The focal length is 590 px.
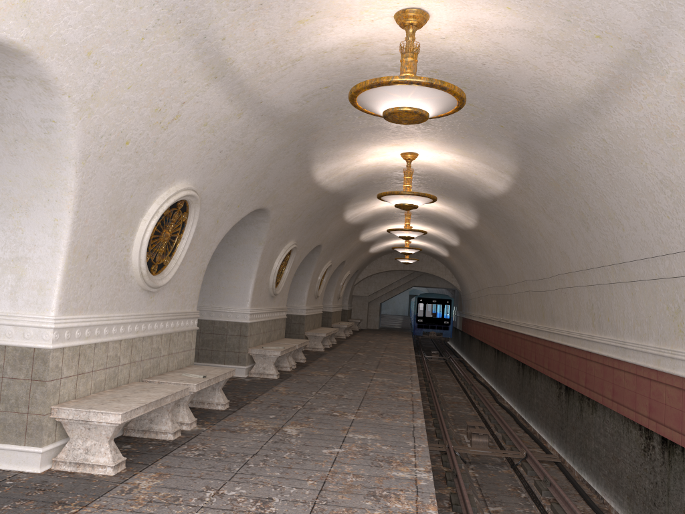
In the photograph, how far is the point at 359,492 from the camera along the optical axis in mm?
4726

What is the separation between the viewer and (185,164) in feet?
19.9

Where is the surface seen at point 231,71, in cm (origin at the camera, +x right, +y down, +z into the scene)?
(-99, -165, 528)

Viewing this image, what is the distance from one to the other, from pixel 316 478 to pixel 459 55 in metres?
4.17

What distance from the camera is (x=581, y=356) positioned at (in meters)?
9.32

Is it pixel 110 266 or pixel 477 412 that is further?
pixel 477 412

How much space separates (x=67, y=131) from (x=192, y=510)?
2.82 meters

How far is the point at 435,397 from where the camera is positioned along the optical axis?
14.9 m

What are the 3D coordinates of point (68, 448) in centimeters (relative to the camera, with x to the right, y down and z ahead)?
(-223, 156, 483)

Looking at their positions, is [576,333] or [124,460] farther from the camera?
[576,333]

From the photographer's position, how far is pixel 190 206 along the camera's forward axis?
6669 millimetres

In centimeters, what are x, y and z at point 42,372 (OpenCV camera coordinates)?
(-241, 93, 476)

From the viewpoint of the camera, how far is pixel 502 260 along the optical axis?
15.0m

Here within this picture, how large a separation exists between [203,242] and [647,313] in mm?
5425

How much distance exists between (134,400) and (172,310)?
2062 mm

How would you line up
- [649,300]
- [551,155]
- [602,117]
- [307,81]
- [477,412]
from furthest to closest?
[477,412] → [551,155] → [649,300] → [307,81] → [602,117]

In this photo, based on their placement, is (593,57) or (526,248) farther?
(526,248)

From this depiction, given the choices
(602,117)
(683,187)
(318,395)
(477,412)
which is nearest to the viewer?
(683,187)

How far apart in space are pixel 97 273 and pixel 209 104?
1.86 meters

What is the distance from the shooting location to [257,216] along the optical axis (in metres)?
9.87

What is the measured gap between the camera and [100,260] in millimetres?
5341

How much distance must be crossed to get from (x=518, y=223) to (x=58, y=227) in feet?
27.9

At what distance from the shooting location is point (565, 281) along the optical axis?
9.97 metres
